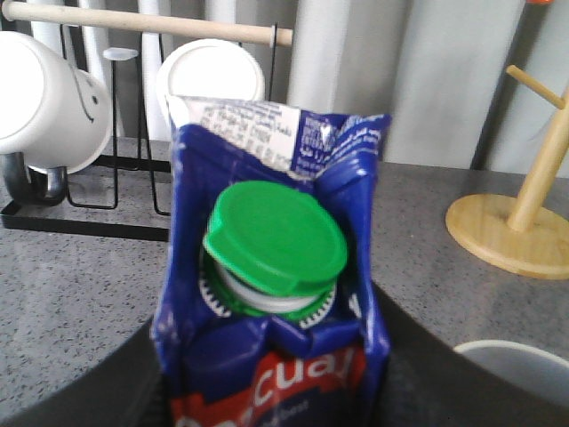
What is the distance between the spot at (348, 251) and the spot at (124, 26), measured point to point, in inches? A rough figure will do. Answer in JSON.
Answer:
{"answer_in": 13}
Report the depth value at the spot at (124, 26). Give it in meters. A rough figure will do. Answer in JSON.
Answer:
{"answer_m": 0.35}
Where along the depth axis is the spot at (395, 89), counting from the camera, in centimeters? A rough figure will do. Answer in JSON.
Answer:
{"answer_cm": 54}
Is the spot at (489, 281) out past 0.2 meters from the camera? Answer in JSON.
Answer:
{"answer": true}
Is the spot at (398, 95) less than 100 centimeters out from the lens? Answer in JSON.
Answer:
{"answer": true}
